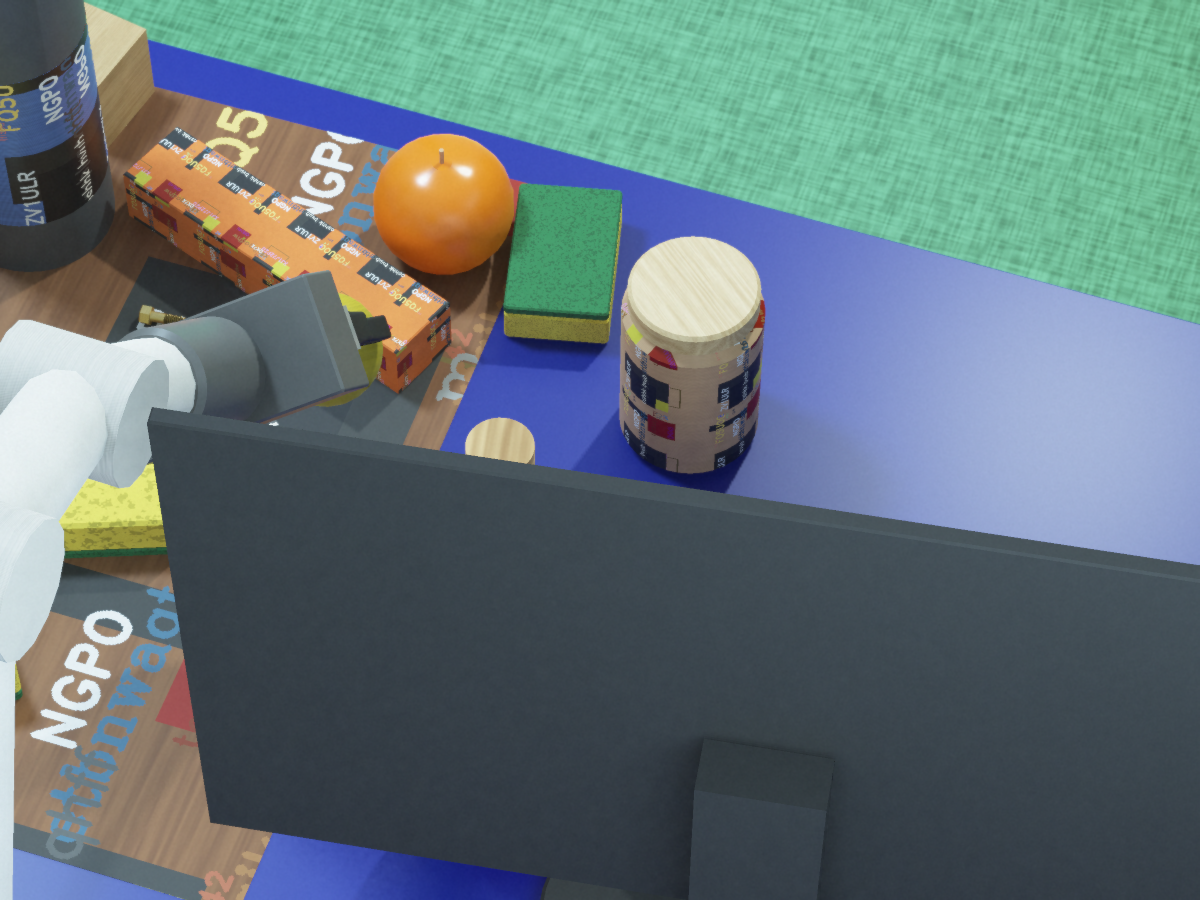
How far is pixel (562, 308) from the jar seen at (691, 355), in m? approx. 0.13 metres
What depth would a depth sensor at the camera report for the bolt seen at (155, 316), in m? approx. 2.02 metres
Please estimate how far the sponge seen at (563, 263) lies from the bolt seen at (155, 316). Use m. approx. 0.22 metres
Depth reading at the jar seen at (691, 355), in m? approx. 1.88 metres
Judging by depth only, is pixel (341, 503) nearer to the viewer than the sponge seen at (563, 263)? Yes or no? yes
What's nearer the camera in this picture, the box seen at (279, 245) or pixel (243, 569)? pixel (243, 569)
